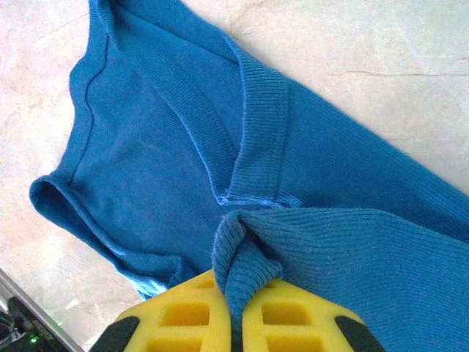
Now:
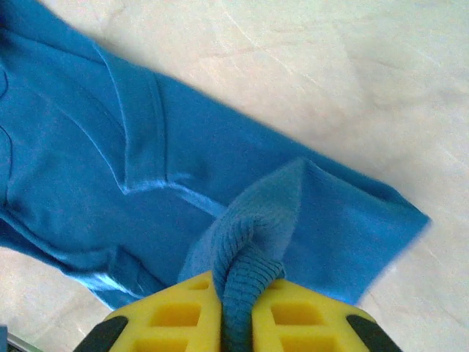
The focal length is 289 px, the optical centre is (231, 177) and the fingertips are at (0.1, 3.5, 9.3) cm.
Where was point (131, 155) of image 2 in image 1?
[242, 165]
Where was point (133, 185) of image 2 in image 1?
[234, 197]
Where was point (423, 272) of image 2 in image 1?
out of view
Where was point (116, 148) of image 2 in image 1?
[219, 152]
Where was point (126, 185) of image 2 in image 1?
[226, 195]
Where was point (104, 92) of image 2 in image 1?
[216, 88]
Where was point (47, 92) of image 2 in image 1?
[152, 77]
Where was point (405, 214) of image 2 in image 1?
out of view
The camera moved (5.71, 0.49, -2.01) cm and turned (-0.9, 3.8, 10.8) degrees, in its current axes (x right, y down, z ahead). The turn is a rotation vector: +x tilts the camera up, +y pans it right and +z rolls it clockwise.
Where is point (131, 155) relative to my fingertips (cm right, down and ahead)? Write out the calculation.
Match in image 1: (242, 165)
Lens distortion: small
Corrected for the turn = (242, 165) rotated by (0.9, -3.8, -10.8) degrees = (220, 160)
Shift in x = 220 - 131 = 89 px
Pixels from centre = 220 - 231 = -11 px
Depth = (focal length * move right - pixels from centre * move ahead) / shift = (289 * 5.71 - (-11) * (-2.01)) / 89 = (1650.19 - 22.11) / 89 = 1628.08 / 89 = 18.3 cm
Right of the camera = (x - centre x) * depth / focal length = (131 - 231) * 18.3 / 289 = -6.3 cm
Down from the camera = (y - centre y) * depth / focal length = (155 - 177) * 18.3 / 289 = -1.4 cm
From the fingertips = (right, down, depth) - fingertips = (-6.3, -1.4, 18.3) - (0.1, 3.5, 9.3) = (-6.4, -4.9, 9.0) cm
Is that point where the fingertips would close? no
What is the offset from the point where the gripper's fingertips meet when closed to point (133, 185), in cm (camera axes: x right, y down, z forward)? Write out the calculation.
Match in image 1: (234, 197)
Lens distortion: small
Corrected for the turn = (234, 197) rotated by (0.9, -3.8, -10.8) degrees = (218, 193)
Shift in x = 218 - 133 = 85 px
Pixels from centre = 218 - 231 = -13 px
Depth = (focal length * move right - pixels from centre * move ahead) / shift = (289 * 5.71 - (-13) * (-2.01)) / 85 = (1650.19 - 26.13) / 85 = 1624.06 / 85 = 19.1 cm
Right of the camera = (x - centre x) * depth / focal length = (133 - 231) * 19.1 / 289 = -6.5 cm
Down from the camera = (y - centre y) * depth / focal length = (185 - 177) * 19.1 / 289 = 0.5 cm
From the fingertips = (right, down, depth) - fingertips = (-6.5, 0.5, 19.1) - (0.1, 3.5, 9.3) = (-6.6, -3.0, 9.8) cm
Is that point where the fingertips would close? no
